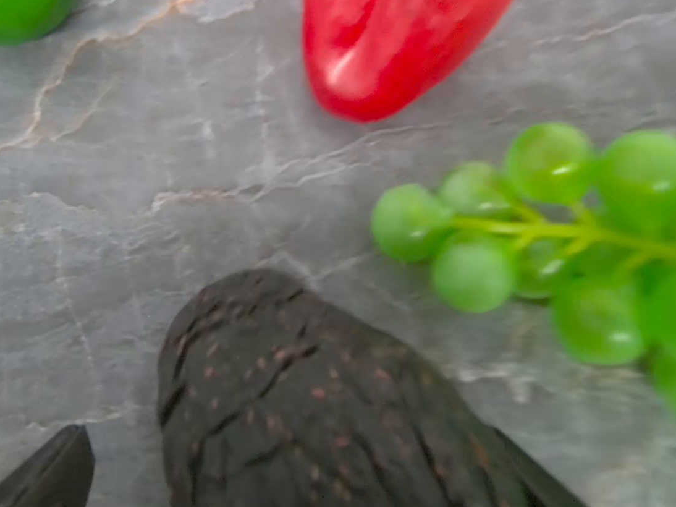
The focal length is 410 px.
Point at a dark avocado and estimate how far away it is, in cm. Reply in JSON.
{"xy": [336, 465], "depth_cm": 6.2}
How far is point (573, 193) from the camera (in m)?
0.095
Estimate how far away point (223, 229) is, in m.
0.123
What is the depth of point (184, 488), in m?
0.066
